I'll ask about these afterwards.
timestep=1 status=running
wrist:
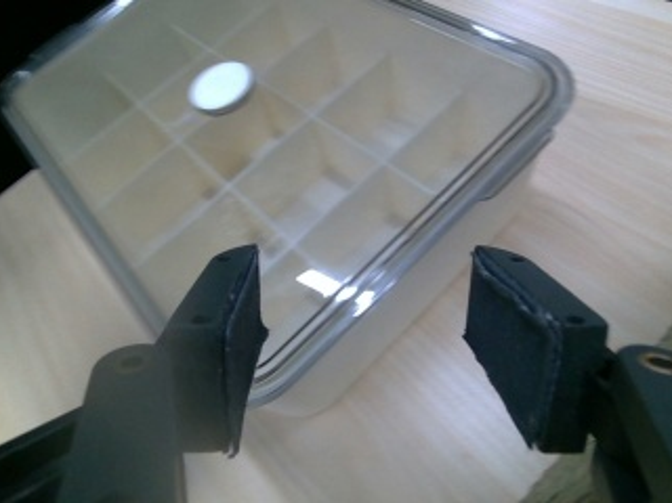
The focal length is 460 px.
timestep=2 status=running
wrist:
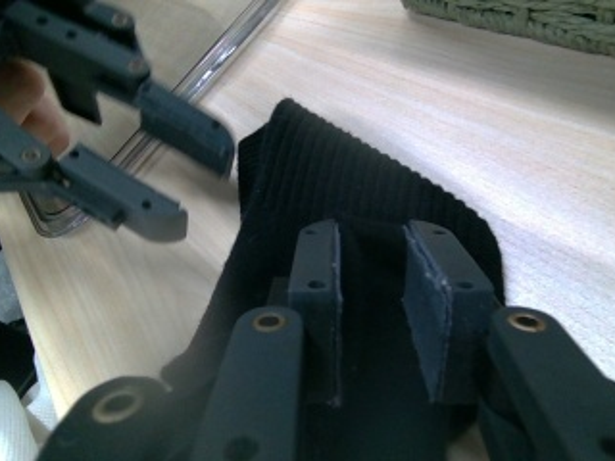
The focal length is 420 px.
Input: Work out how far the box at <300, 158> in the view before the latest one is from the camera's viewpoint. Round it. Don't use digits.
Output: Twenty-seven centimetres.
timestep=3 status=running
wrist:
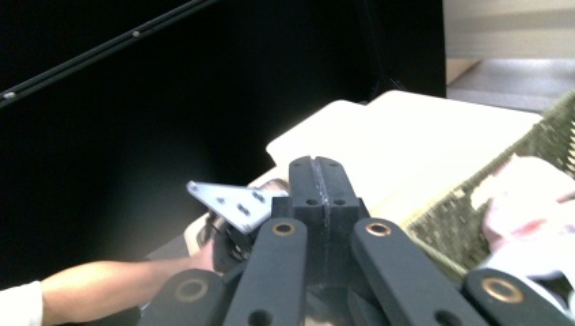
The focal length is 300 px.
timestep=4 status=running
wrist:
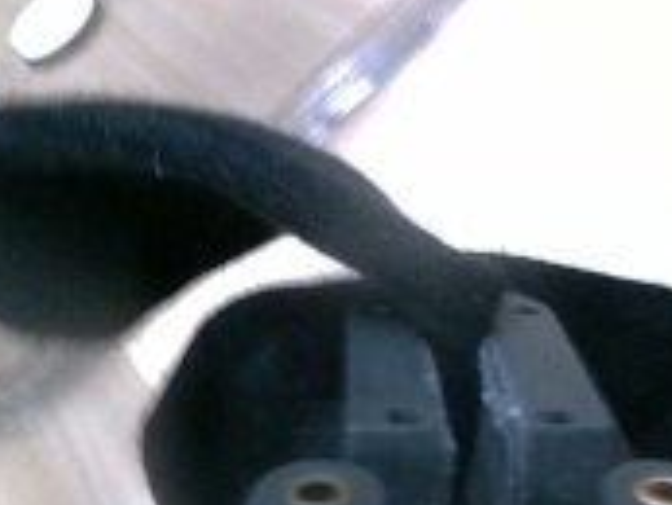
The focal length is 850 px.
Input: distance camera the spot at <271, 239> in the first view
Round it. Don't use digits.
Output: Twenty-three centimetres.
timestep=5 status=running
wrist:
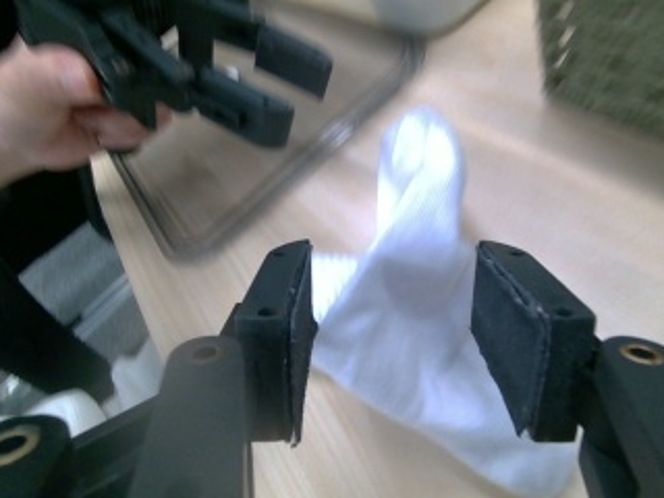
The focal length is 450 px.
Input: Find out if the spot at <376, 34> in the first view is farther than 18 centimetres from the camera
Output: Yep.
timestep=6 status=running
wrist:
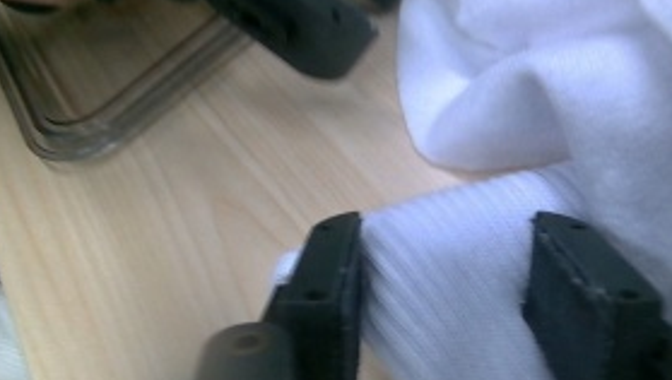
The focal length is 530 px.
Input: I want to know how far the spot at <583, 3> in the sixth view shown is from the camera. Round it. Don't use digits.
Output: Nine centimetres.
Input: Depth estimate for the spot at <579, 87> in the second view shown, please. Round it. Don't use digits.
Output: Thirteen centimetres.
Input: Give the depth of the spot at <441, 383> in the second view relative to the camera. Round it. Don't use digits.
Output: Seven centimetres.
